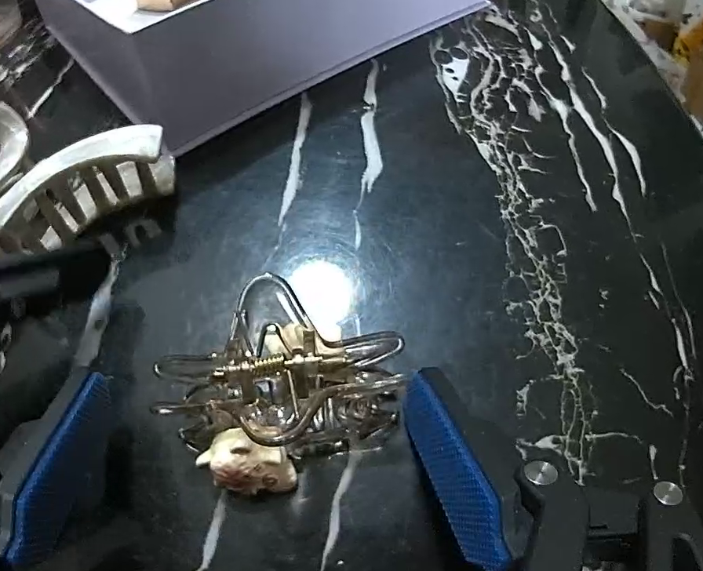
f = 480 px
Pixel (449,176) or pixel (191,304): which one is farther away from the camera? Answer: pixel (449,176)
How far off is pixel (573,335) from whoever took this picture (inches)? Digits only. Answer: 5.5
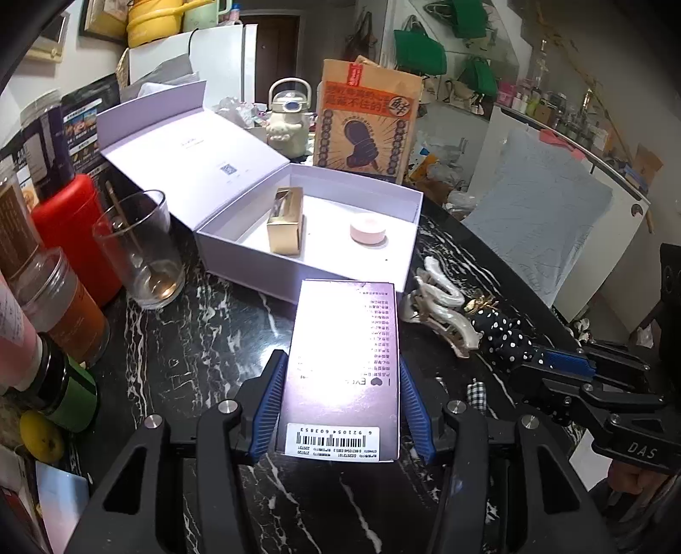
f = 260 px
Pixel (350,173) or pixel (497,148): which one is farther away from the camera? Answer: pixel (497,148)
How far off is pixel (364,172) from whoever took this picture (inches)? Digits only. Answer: 15.7
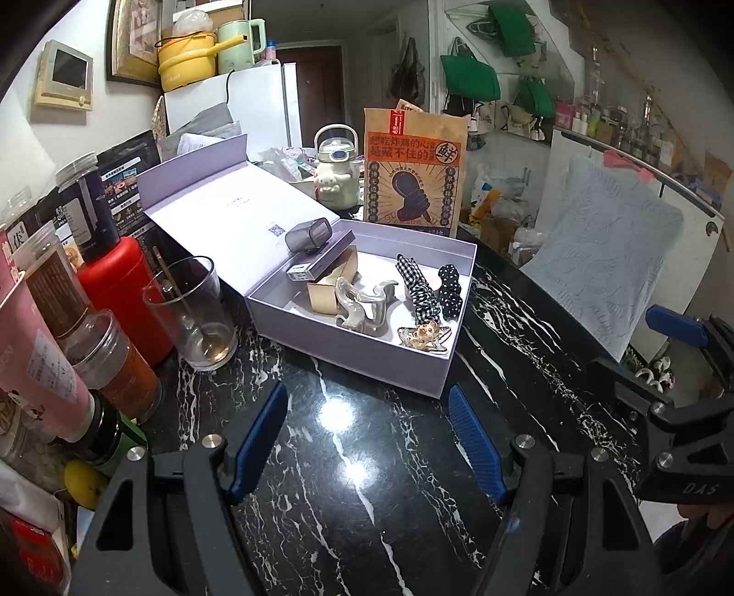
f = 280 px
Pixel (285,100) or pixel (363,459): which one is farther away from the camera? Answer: pixel (285,100)
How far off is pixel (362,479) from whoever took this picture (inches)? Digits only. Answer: 7.9
